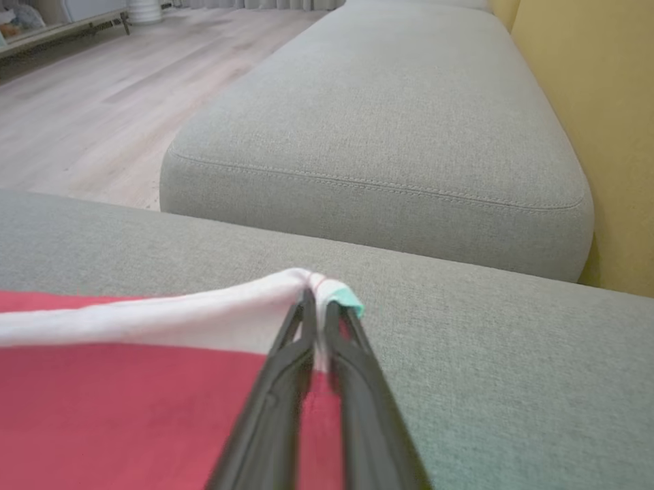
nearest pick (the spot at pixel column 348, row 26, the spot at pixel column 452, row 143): spot at pixel column 452, row 143
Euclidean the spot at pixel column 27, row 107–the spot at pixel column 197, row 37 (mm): 1266
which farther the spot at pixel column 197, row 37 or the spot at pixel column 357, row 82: spot at pixel column 197, row 37
